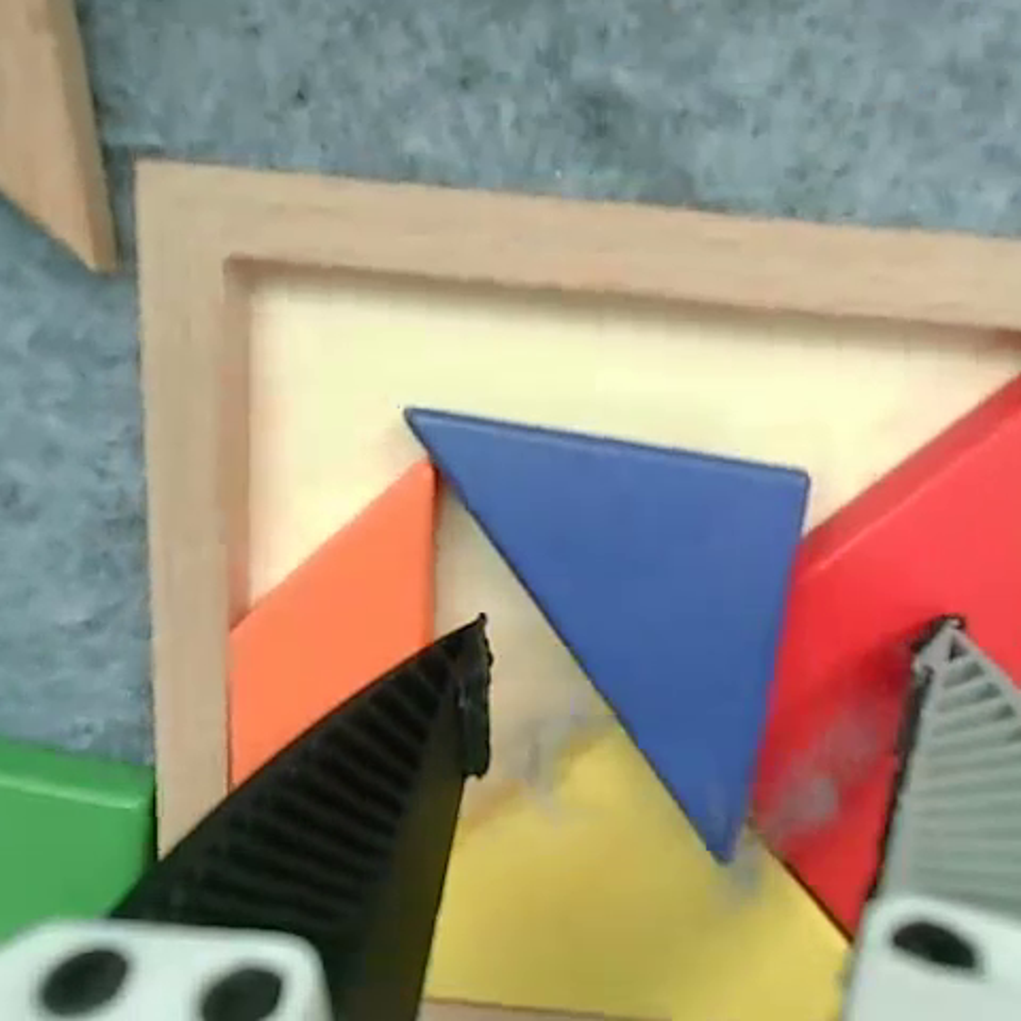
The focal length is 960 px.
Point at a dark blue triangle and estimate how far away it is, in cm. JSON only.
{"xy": [656, 575], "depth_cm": 11.4}
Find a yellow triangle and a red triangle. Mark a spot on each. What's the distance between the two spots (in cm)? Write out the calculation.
Yellow triangle: at (579, 873), depth: about 13.1 cm
Red triangle: at (939, 534), depth: about 11.6 cm
Gap across the image: about 6.3 cm
Depth gap = 13.1 - 11.6 = 1.5 cm
Distance = sqrt(gap across the image^2 + depth gap^2) = sqrt(6.3^2 + 1.5^2) = 6.5 cm
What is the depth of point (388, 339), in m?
0.117
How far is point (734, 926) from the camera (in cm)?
13.3
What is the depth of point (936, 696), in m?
0.102
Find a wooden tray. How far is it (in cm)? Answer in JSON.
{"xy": [186, 428], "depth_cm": 11.4}
